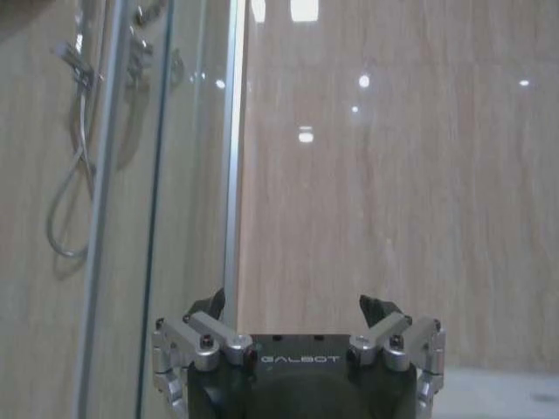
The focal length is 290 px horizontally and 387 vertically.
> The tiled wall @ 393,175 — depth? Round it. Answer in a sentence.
That's 63 centimeters.
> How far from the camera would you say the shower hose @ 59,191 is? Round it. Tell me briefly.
Depth: 82 centimeters.
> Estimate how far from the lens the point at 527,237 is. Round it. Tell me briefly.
Around 58 centimeters.
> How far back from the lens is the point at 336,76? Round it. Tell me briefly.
69 centimeters or so.
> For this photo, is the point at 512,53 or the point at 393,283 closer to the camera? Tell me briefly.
The point at 393,283, I think.
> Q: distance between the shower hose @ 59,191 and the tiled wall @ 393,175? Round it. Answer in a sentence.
I get 92 centimeters.
